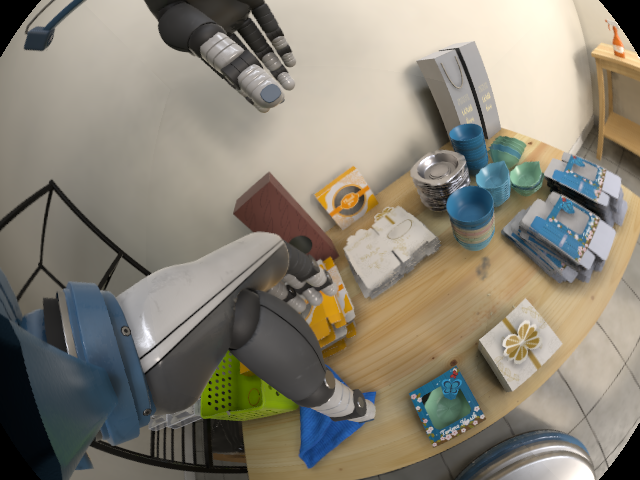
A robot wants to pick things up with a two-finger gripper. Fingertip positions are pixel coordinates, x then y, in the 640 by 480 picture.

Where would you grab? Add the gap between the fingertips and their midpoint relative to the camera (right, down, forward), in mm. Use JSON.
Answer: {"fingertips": [[419, 421], [476, 389]], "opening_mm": 90, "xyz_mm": [172, 225, 204]}

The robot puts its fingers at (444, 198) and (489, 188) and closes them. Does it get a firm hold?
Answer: No

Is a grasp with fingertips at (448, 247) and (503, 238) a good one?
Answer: No

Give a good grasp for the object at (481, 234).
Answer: [[449, 230], [497, 223]]

